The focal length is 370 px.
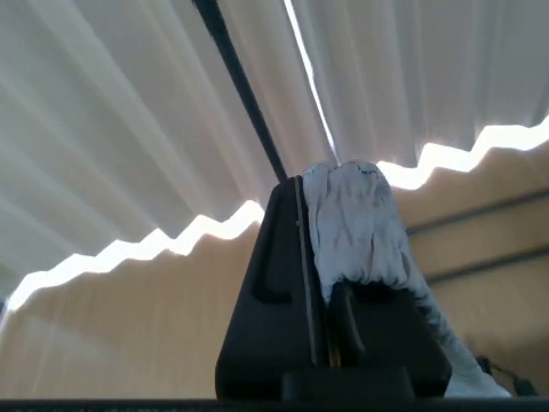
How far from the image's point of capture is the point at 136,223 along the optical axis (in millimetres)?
1313

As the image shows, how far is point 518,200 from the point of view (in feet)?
3.418

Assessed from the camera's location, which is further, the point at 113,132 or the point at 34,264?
the point at 34,264

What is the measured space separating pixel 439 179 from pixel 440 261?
11.44 inches

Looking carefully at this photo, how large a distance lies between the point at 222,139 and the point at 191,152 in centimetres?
10.2

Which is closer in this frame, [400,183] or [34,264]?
[400,183]

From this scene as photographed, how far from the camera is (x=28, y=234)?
1323 mm

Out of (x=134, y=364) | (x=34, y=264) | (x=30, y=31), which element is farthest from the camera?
(x=34, y=264)

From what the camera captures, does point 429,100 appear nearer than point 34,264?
Yes

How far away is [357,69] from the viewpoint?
94.3 centimetres

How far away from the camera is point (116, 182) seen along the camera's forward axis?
3.752 feet

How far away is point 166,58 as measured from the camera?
2.862 ft

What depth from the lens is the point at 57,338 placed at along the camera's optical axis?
1.342m

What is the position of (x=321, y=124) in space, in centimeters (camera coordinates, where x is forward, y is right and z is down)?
(104.3, 13.1, -22.8)

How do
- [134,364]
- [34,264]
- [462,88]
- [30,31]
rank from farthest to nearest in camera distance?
[34,264] > [134,364] > [462,88] > [30,31]

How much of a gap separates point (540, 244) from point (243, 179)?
83.7 cm

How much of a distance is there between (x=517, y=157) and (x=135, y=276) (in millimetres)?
1331

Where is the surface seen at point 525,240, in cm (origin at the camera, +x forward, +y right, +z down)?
(97.3, 65.8, 9.1)

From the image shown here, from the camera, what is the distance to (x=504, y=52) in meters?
0.938

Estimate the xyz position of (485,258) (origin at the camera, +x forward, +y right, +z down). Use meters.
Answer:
(0.979, 0.555, 0.136)

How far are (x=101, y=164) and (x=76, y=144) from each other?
88 mm

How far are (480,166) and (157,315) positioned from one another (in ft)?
3.738

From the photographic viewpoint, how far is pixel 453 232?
1059 millimetres
